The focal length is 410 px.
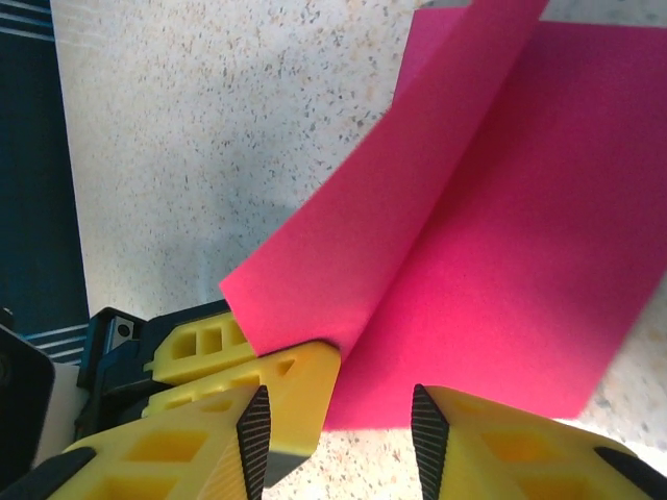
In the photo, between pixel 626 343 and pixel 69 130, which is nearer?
pixel 626 343

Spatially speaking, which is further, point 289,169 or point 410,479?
point 289,169

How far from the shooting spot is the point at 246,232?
0.765ft

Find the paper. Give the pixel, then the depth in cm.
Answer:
(500,230), 11.8 cm

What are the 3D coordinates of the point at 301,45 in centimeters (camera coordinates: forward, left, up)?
(17.8, 1.5, 9.2)

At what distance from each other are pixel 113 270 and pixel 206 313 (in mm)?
376

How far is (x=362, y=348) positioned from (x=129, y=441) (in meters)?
0.107

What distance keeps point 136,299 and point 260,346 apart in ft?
1.100

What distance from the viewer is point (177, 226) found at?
30.7 cm

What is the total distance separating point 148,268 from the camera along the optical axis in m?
0.372

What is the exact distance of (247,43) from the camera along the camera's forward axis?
8.21 inches

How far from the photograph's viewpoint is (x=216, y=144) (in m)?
0.247

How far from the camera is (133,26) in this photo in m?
0.326

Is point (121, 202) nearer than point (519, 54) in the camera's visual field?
No

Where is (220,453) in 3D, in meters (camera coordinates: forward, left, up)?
(0.062, 0.017, -0.030)

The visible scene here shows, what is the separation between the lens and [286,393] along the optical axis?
12.5cm

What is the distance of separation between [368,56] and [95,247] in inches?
19.41

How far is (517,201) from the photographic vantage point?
0.372ft
